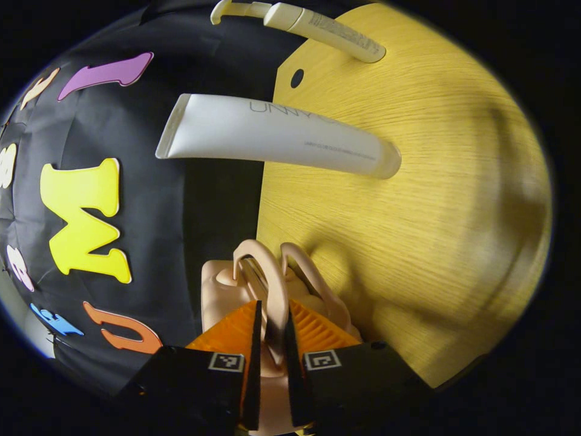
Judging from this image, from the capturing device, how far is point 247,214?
0.422 meters

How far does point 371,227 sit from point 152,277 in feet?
1.559

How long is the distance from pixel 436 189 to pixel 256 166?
36.3 cm

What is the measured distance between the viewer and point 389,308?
0.136 metres

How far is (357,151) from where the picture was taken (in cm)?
11.4

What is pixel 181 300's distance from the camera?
0.395m

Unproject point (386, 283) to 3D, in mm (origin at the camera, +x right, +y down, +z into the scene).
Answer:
(85, 64, 144)

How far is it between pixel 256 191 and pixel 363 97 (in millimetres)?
313

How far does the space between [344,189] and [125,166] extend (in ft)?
1.405

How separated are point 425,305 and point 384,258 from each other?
0.202 feet

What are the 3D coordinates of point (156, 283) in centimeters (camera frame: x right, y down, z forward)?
(-32.7, 18.4, 36.3)

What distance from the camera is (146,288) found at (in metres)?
0.355

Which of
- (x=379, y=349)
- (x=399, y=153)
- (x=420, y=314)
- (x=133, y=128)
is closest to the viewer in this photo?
(x=379, y=349)

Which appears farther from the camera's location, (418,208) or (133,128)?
(133,128)

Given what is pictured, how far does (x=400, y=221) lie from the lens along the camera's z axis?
14.0 centimetres

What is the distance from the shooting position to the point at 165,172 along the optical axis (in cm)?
32.5

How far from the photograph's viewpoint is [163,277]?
368mm

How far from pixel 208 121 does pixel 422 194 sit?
0.150m

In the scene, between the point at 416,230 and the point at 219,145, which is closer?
the point at 219,145

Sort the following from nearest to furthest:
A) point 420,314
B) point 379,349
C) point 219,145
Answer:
point 379,349 < point 219,145 < point 420,314

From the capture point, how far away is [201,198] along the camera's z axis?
1.209 feet

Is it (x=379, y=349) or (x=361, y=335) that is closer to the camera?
(x=379, y=349)

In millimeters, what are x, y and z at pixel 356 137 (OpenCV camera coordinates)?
(44, -60, 110)
